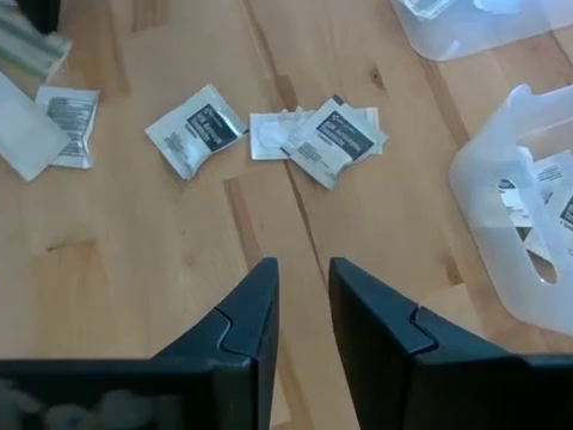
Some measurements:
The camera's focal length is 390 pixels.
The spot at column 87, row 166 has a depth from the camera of 0.256 m.
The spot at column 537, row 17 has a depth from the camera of 0.298 m.
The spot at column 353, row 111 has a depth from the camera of 0.273 m.
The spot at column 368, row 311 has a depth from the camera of 0.077 m.
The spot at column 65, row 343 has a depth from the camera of 0.233 m.
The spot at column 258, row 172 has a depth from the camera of 0.262 m.
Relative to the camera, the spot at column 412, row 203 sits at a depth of 0.264 m.
